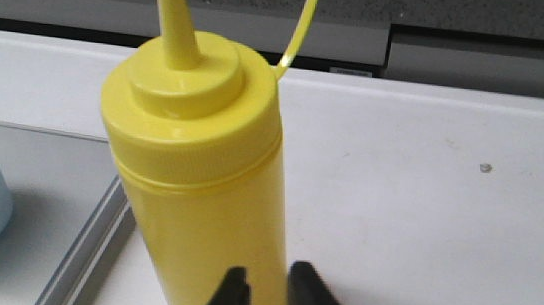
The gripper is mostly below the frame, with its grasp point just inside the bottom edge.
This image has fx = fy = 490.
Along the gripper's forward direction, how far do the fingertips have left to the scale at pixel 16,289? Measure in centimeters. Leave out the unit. 12.4
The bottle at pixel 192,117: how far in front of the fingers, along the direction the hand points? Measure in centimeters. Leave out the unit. 5.1
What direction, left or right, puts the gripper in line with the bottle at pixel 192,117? left
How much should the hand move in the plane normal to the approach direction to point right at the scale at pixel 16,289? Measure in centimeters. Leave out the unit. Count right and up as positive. -13.6, -8.1
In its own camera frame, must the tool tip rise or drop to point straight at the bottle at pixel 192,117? up
